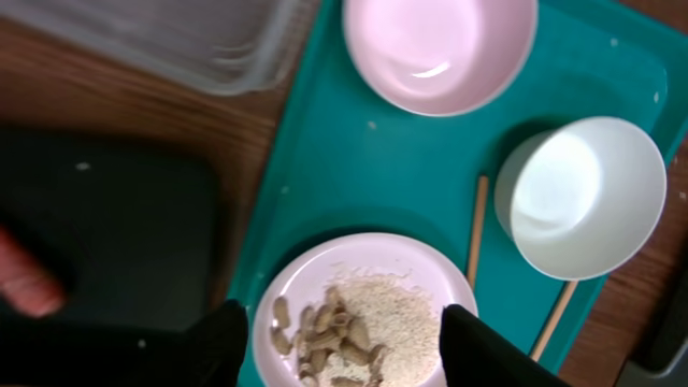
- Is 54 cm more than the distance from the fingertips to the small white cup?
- Yes
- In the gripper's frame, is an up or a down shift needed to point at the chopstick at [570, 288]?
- Down
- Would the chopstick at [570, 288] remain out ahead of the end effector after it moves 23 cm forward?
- No
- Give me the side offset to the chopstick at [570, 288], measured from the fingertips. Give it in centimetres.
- 20.2 cm to the right
